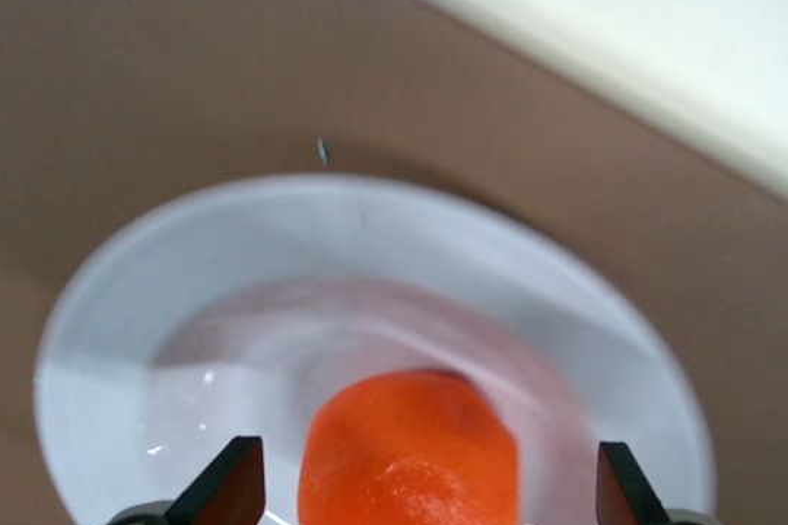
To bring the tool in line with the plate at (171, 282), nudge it left.
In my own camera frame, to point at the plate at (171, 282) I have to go up.
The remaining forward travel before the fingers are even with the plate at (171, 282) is 0.5 inches.
